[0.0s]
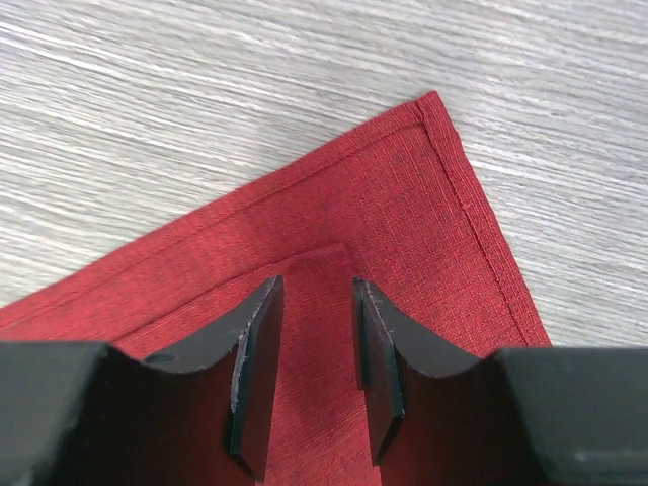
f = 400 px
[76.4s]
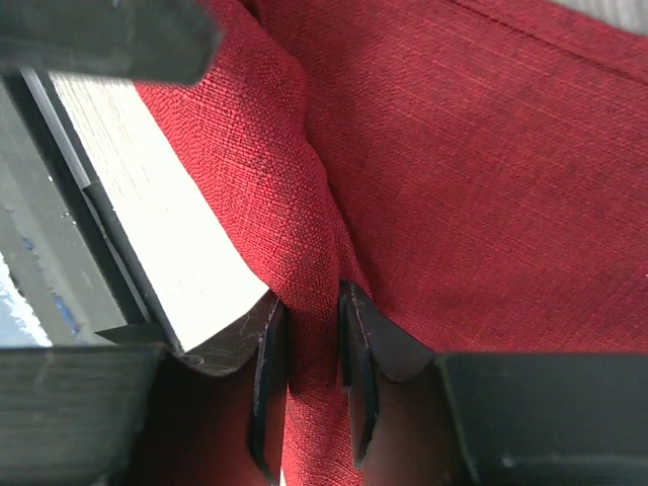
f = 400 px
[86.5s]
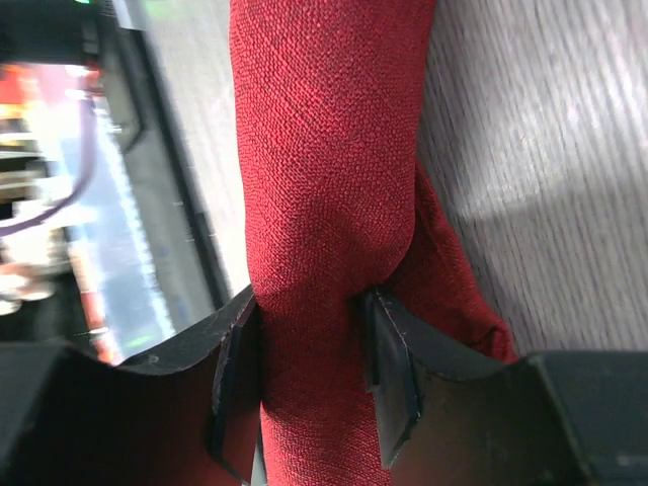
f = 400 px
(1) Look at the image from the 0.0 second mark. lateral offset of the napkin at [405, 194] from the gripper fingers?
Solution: 3.4 cm right.
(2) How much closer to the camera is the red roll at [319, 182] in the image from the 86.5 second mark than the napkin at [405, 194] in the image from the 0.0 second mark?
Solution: 5.9 cm.
